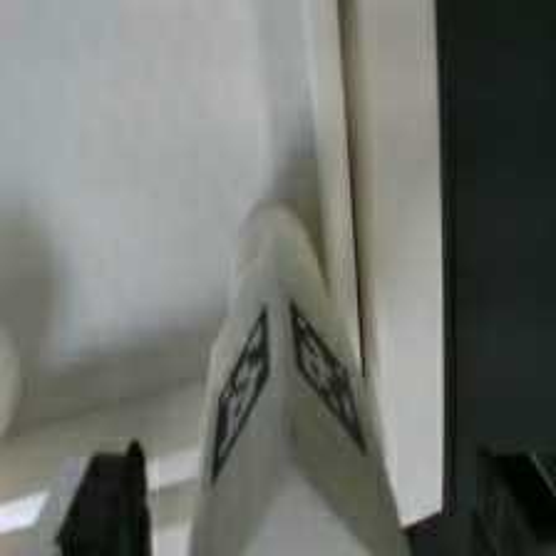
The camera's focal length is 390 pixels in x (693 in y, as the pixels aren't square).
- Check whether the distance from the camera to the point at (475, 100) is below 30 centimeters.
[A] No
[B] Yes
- B
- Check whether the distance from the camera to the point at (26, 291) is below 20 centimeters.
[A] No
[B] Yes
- B
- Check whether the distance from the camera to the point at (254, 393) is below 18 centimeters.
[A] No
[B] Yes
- B
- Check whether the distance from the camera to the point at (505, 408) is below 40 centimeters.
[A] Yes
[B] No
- A
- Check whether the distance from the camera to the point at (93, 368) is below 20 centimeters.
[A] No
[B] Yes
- B
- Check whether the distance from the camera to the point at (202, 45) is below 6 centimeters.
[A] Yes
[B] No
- B
